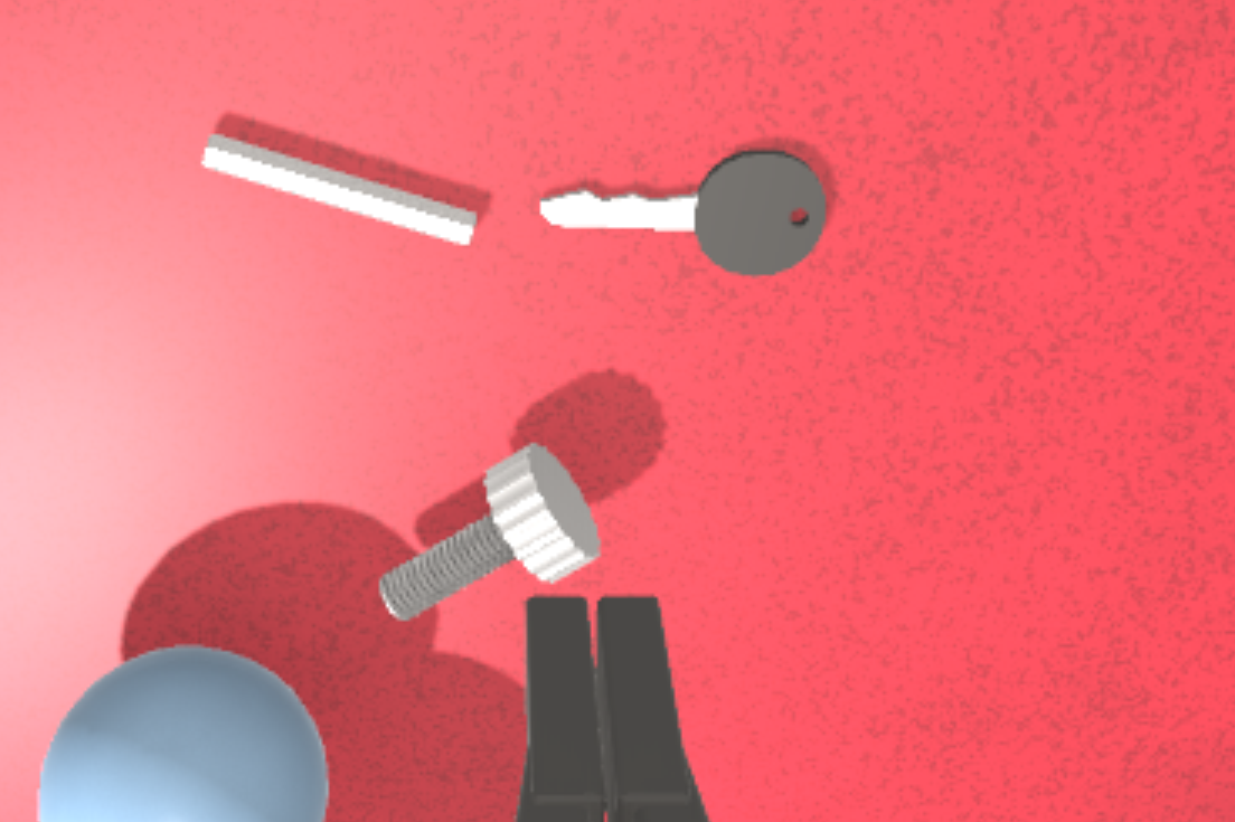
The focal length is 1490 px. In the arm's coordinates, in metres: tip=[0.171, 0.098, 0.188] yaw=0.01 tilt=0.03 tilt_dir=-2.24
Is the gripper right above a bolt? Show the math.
Bolt: at (518, 528)
Spot straight below the gripper: (560, 160)
Gap right in the picture ≈ -0.008 m
Gap up in the picture ≈ -0.071 m
Picture right, in the arm's axes = (cos(yaw), sin(yaw)) = (cos(0.01), sin(0.01)) = (1.000, 0.010)
Picture up, in the arm's axes = (-sin(yaw), cos(yaw)) = (-0.010, 1.000)
Move = gap right × picture right + gap up × picture up = -0.008 × (1.000, 0.010) + (-0.071) × (-0.010, 1.000) = (-0.007, -0.071) m
Goal = tip + move = (0.171, 0.098) + (-0.007, -0.071) = (0.164, 0.027) m
Distance to move = √((-0.007)² + (-0.071)²) = 0.071 m
Lined up (within 0.02 m)? 0.071 ≥ 0.02, so no
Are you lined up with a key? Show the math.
Key: at (723, 213)
Spot straight below the gripper: (560, 160)
Gap right in the picture ≈ 0.034 m
Gap up in the picture ≈ -0.009 m
Picture right, in the arm's axes = (cos(yaw), sin(yaw)) = (cos(0.01), sin(0.01)) = (1.000, 0.010)
Picture up, in the arm's axes = (-sin(yaw), cos(yaw)) = (-0.010, 1.000)
Move = gap right × picture right + gap up × picture up = 0.034 × (1.000, 0.010) + (-0.009) × (-0.010, 1.000) = (0.034, -0.009) m
Goal = tip + move = (0.171, 0.098) + (0.034, -0.009) = (0.205, 0.089) m
Distance to move = √(0.034² + (-0.009)²) = 0.035 m
Lined up (within 0.02 m)? 0.035 ≥ 0.02, so no
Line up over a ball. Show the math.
Ball: at (182, 793)
Spot straight below the gripper: (560, 160)
Gap right in the picture ≈ -0.078 m
Gap up in the picture ≈ -0.118 m
Picture right, in the arm's axes = (cos(yaw), sin(yaw)) = (cos(0.01), sin(0.01)) = (1.000, 0.010)
Picture up, in the arm's axes = (-sin(yaw), cos(yaw)) = (-0.010, 1.000)
Move = gap right × picture right + gap up × picture up = -0.078 × (1.000, 0.010) + (-0.118) × (-0.010, 1.000) = (-0.077, -0.119) m
Goal = tip + move = (0.171, 0.098) + (-0.077, -0.119) = (0.094, -0.021) m
Distance to move = √((-0.077)² + (-0.119)²) = 0.142 m
Lined up already (within 0.02 m)? 0.142 ≥ 0.02, so no
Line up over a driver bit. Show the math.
Driver bit: at (337, 189)
Spot straight below the gripper: (560, 160)
Gap right in the picture ≈ -0.045 m
Gap up in the picture ≈ -0.004 m
Picture right, in the arm's axes = (cos(yaw), sin(yaw)) = (cos(0.01), sin(0.01)) = (1.000, 0.010)
Picture up, in the arm's axes = (-sin(yaw), cos(yaw)) = (-0.010, 1.000)
Move = gap right × picture right + gap up × picture up = -0.045 × (1.000, 0.010) + (-0.004) × (-0.010, 1.000) = (-0.045, -0.004) m
Goal = tip + move = (0.171, 0.098) + (-0.045, -0.004) = (0.126, 0.094) m
Distance to move = √((-0.045)² + (-0.004)²) = 0.045 m
Lined up already (within 0.02 m)? 0.045 ≥ 0.02, so no
